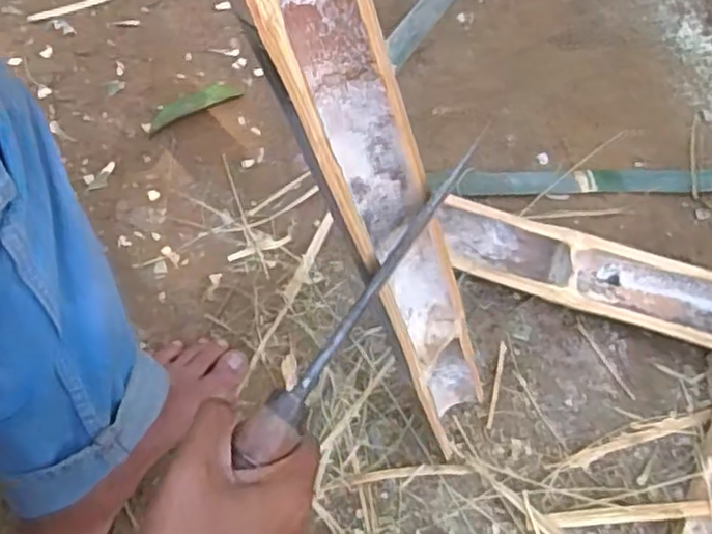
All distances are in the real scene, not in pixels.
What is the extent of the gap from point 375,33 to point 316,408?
0.431m

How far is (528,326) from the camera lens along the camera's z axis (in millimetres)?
747

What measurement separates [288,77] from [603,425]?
52.4cm

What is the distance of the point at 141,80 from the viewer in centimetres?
87.0

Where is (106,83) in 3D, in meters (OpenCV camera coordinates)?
(-0.308, -0.227, 0.869)

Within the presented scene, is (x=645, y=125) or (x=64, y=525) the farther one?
(x=645, y=125)

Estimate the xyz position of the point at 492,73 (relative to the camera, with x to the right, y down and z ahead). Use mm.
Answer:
(172, -245, 895)

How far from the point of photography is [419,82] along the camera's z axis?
88.7 centimetres

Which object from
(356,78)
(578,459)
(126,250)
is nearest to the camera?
(356,78)

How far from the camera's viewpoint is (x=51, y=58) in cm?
88.2

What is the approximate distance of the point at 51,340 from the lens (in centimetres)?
47.0

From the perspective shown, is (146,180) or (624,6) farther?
(624,6)

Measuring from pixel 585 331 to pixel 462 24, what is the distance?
43.4 centimetres

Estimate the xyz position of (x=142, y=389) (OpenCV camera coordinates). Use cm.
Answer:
(-17.3, 9.7, 59.2)

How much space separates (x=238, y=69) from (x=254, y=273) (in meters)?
0.282

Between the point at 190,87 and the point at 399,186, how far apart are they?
505mm

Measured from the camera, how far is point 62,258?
47.9 centimetres

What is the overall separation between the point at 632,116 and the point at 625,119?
1.0 cm

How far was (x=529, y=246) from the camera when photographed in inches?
29.47

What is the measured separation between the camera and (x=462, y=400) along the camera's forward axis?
2.280 ft

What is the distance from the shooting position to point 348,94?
0.386m

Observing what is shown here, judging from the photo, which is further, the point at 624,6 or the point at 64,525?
the point at 624,6

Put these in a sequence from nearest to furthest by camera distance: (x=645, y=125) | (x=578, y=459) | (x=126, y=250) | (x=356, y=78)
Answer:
(x=356, y=78)
(x=578, y=459)
(x=126, y=250)
(x=645, y=125)
